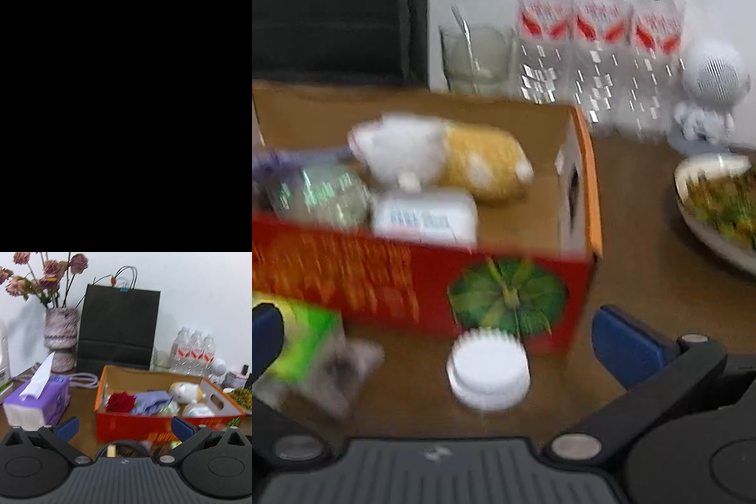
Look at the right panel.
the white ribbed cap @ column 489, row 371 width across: 4.1 cm
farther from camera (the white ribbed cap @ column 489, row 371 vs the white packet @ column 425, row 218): the white packet
